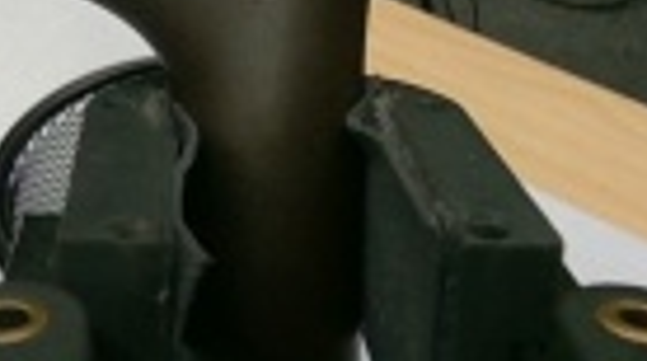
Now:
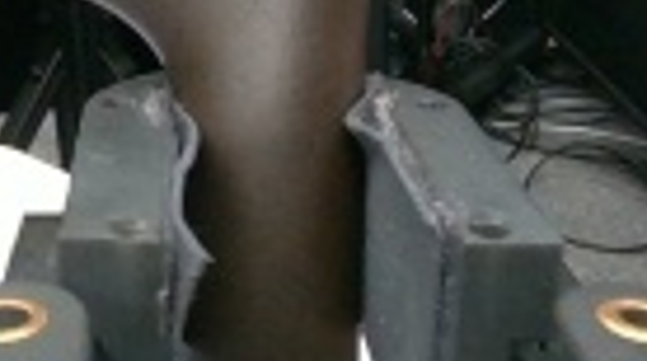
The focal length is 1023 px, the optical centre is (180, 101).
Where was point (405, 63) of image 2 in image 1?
out of view
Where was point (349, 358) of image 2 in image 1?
on the gripper
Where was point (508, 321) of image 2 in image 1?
on the gripper
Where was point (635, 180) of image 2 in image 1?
out of view
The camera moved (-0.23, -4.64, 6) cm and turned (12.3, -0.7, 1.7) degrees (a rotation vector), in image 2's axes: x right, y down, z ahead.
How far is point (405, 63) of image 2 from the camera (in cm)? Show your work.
Same point in image 1: out of view, so can't triangulate
Depth by eye ~ 181.3 cm
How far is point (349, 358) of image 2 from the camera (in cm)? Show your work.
Same point in image 1: it moves with the camera, so can't triangulate
Depth by eye ~ 10.3 cm
